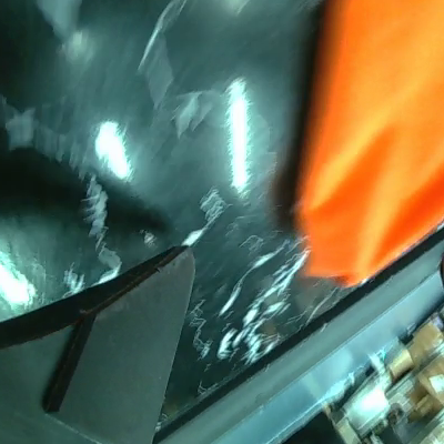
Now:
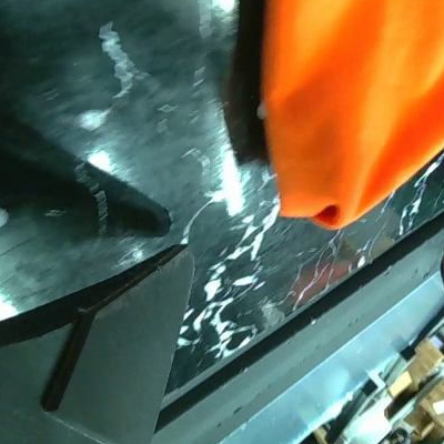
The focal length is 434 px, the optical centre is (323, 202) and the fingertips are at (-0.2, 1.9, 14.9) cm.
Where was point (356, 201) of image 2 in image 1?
[365, 268]
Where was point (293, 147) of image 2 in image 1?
[320, 238]
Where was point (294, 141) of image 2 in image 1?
[320, 234]
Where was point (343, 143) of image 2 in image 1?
[356, 235]
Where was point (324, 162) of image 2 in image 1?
[342, 246]
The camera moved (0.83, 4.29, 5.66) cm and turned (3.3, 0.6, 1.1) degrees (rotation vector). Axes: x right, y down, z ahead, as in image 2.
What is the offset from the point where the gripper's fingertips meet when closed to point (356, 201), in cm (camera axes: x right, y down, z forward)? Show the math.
In image 1: (365, 268)
Lens distortion: small
Without the rotation = (365, 268) rotated by (-3.3, -0.6, -1.1) degrees = (362, 293)
Shift in y = 293 - 201 = 92 px
Pixels from centre = 293 - 202 = 91 px
Depth = (focal length · move down - pixels from centre · move ahead) / shift = (434 · 4.29 - 91 · 5.66) / 92 = (1861.86 - 515.06) / 92 = 1346.8 / 92 = 14.6 cm
Right of the camera = (x - centre x) · depth / focal length = (356 - 323) · 14.6 / 434 = 1.1 cm
Down from the camera = (y - centre y) · depth / focal length = (201 - 202) · 14.6 / 434 = 0.0 cm
Offset = (right, down, depth) - fingertips = (1.1, 0.0, 14.6) - (-0.2, 1.9, 14.9) = (1.3, -1.9, -0.3) cm
Would closing now pinch that exact spot? maybe
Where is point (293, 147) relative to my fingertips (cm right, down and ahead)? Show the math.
In image 1: (320, 238)
Lens distortion: small
Without the rotation = (320, 238) rotated by (-3.3, -0.6, -1.1) degrees = (316, 263)
Shift in y = 263 - 147 = 116 px
Pixels from centre = 263 - 202 = 61 px
Depth = (focal length · move down - pixels from centre · move ahead) / shift = (434 · 4.29 - 61 · 5.66) / 116 = (1861.86 - 345.26) / 116 = 1516.6 / 116 = 13.1 cm
Right of the camera = (x - centre x) · depth / focal length = (293 - 323) · 13.1 / 434 = -0.9 cm
Down from the camera = (y - centre y) · depth / focal length = (147 - 202) · 13.1 / 434 = -1.7 cm
Offset = (right, down, depth) - fingertips = (-0.9, -1.7, 13.1) - (-0.2, 1.9, 14.9) = (-0.7, -3.6, -1.8) cm
Would closing now pinch that exact spot? no
